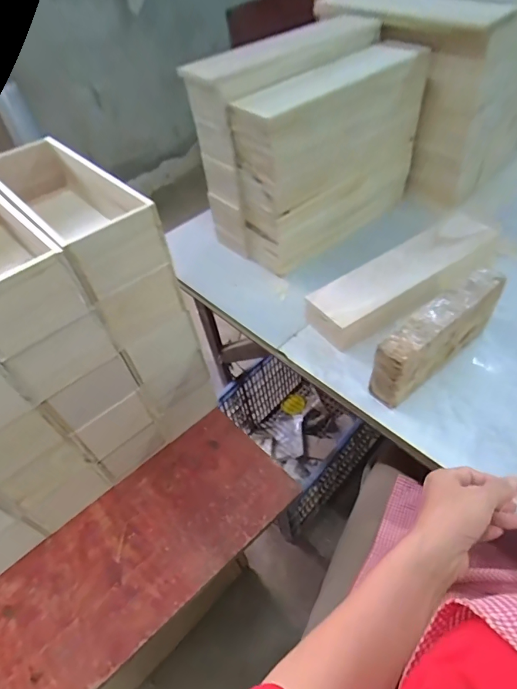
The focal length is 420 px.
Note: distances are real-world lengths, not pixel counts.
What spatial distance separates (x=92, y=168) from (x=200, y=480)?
0.54 m

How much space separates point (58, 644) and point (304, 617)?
603 mm

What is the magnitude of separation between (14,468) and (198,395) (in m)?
0.33

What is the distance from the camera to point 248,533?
2.246 feet

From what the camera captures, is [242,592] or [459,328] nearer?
[459,328]

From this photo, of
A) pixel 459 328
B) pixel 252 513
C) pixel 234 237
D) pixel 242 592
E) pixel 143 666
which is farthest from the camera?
pixel 242 592

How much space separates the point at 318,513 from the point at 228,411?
0.38m

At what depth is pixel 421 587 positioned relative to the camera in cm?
31.3

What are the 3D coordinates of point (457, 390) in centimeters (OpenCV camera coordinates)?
(27.2, 6.3, 55.3)

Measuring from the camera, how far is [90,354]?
1.966 ft

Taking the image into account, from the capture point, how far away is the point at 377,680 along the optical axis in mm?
260

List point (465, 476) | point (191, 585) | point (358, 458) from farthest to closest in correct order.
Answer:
point (358, 458) → point (191, 585) → point (465, 476)

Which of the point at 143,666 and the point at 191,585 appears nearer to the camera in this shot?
the point at 191,585

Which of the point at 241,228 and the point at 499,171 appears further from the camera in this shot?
the point at 499,171

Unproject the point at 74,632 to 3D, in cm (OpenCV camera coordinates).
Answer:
(-28.0, 43.9, 61.7)

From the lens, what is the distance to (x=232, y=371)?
117.7 centimetres

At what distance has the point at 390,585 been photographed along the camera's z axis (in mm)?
311

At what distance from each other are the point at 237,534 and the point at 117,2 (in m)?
2.29

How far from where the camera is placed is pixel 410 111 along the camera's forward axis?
2.339ft

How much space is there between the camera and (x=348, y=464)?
114.6 cm

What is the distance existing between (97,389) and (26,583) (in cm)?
35.2

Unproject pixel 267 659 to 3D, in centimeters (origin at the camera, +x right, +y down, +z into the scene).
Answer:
(2.1, 74.8, 94.1)

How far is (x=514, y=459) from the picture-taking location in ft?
1.56
